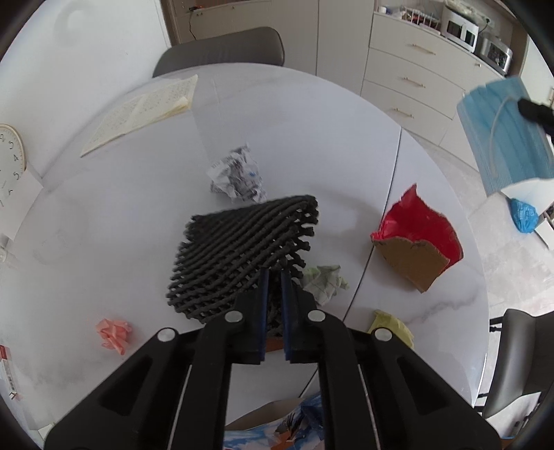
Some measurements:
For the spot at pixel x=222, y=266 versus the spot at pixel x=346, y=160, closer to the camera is the spot at pixel x=222, y=266.
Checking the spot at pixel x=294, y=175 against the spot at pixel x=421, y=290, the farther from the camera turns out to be the spot at pixel x=294, y=175.
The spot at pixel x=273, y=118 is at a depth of 12.2 inches.
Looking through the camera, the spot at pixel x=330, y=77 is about 55.5 inches away.
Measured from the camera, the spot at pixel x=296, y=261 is 5.8 inches away.
